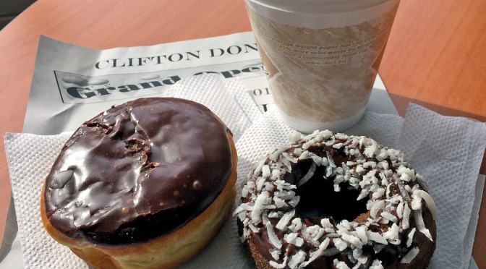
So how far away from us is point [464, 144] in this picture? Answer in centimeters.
34.5
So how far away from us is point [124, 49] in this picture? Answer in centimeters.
43.9
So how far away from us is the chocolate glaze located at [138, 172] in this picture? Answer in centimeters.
31.1
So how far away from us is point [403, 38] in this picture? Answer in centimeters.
42.0
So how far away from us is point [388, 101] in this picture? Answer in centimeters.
39.1
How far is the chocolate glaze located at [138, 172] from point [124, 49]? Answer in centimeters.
14.9
